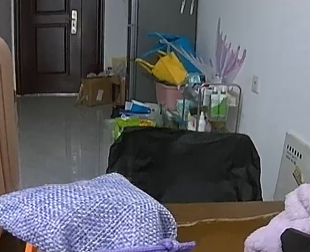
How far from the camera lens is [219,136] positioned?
113.6cm

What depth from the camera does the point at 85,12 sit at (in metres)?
4.314

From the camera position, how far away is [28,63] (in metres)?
4.353

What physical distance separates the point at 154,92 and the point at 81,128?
2.828ft

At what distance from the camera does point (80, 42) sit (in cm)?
441.7

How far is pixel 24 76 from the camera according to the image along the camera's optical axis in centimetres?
439.1

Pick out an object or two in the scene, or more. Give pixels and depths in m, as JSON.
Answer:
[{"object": "purple woven drawstring pouch", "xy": [95, 223], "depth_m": 0.124}]

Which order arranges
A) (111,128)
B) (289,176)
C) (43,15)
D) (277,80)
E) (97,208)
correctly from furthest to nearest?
1. (43,15)
2. (111,128)
3. (277,80)
4. (289,176)
5. (97,208)

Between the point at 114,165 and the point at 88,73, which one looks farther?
the point at 88,73

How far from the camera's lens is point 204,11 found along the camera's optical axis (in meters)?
2.625

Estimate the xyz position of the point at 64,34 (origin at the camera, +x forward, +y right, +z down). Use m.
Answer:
(4.349, -1.151, -1.200)

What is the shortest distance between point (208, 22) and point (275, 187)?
1459 mm

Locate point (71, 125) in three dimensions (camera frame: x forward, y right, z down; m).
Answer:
(3.364, -0.809, -0.013)

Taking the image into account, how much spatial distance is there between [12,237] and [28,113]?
3567 millimetres

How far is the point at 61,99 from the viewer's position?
4326mm

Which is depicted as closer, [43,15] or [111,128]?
[111,128]

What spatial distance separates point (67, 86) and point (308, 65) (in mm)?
3727

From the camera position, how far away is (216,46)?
2.373m
